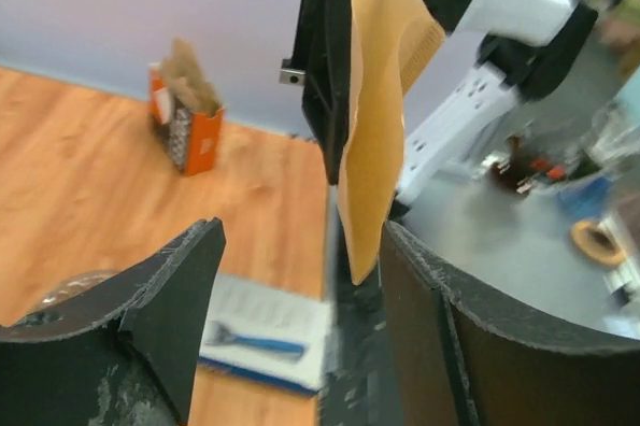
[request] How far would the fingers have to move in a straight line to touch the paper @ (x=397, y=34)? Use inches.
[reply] Distance is 3.3 in.
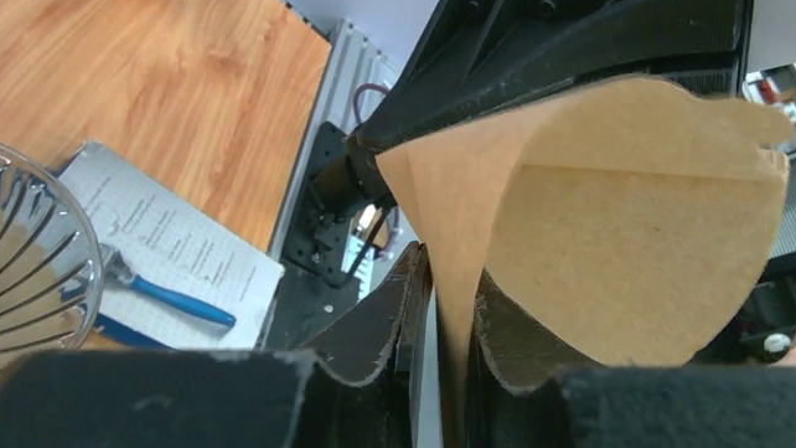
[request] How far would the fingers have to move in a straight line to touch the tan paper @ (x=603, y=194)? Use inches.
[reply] Distance is 1.9 in.
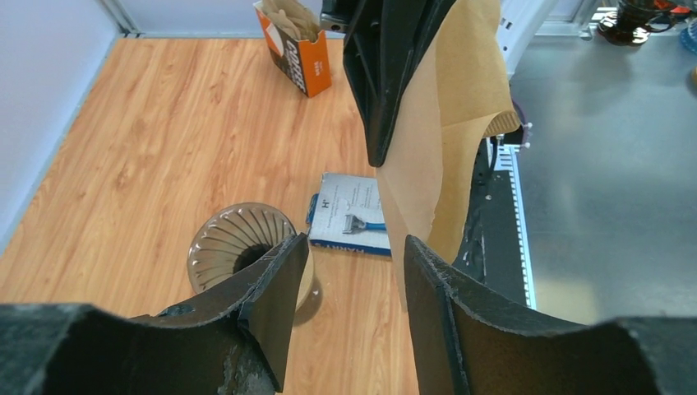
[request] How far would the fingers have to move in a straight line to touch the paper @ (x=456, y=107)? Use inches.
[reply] Distance is 2.7 in.
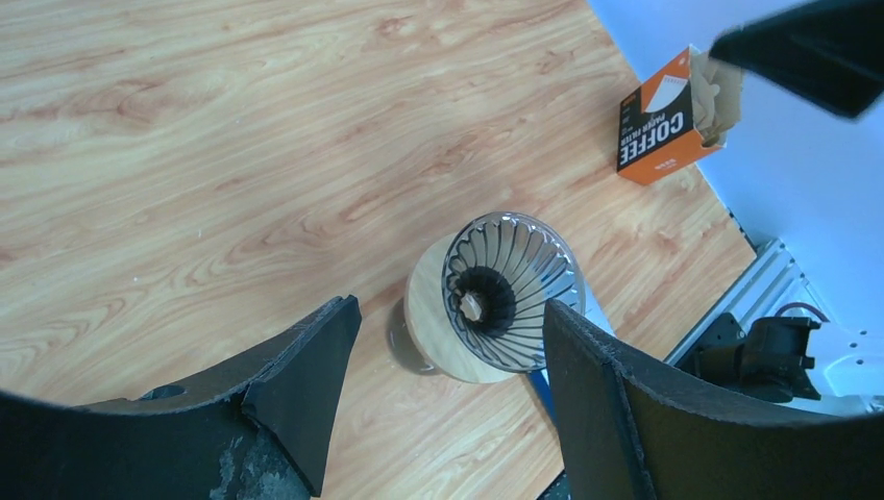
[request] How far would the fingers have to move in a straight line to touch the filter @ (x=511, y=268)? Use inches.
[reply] Distance is 8.0 in.
